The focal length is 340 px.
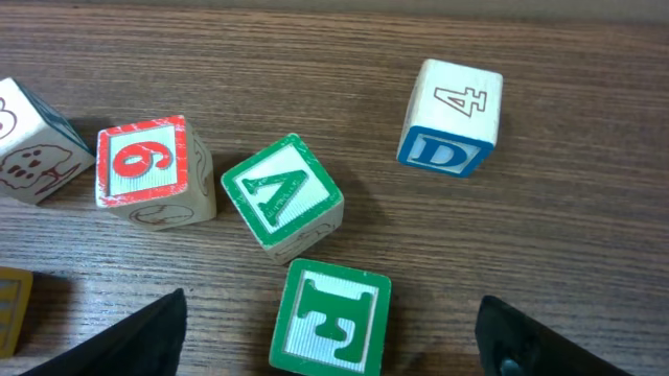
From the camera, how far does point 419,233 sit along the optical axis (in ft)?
0.45

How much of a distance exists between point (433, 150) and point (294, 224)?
0.06 meters

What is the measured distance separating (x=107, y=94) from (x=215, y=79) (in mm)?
51

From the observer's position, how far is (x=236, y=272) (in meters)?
0.13

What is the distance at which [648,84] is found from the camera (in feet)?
0.54

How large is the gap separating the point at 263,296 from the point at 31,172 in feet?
0.33

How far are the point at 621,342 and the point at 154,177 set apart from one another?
0.17 metres

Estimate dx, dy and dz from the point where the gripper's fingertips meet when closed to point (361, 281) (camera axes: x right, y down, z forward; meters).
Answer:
(0.009, -0.007, 0.005)

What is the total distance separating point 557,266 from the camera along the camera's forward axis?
13.1 centimetres

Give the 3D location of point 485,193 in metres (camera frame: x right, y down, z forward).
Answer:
(0.065, 0.003, 0.142)

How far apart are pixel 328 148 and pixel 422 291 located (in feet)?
0.23

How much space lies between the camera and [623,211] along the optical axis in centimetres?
13.9

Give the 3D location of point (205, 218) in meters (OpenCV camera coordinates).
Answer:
(-0.050, 0.013, 0.134)

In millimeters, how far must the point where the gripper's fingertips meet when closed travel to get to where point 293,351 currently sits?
15

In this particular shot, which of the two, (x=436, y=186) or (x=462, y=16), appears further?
(x=462, y=16)

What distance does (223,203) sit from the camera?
5.51 inches

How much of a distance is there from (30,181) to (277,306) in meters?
0.11

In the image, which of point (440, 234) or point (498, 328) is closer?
point (498, 328)

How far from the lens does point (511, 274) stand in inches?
5.11

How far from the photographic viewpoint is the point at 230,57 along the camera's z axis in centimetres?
16.8

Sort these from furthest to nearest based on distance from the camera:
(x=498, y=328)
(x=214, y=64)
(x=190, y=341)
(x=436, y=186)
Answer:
(x=214, y=64), (x=436, y=186), (x=190, y=341), (x=498, y=328)

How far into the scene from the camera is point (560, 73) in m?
0.17

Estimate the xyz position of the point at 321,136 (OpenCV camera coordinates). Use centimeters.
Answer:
(-0.4, -2.3, 15.1)

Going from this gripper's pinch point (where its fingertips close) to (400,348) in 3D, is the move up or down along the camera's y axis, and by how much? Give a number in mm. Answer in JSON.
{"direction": "down", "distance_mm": 23}

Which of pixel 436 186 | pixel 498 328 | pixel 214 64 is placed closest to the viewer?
pixel 498 328

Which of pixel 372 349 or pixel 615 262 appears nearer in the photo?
pixel 372 349

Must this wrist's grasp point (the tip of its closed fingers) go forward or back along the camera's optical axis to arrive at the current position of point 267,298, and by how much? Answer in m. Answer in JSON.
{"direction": "forward", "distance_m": 0.031}
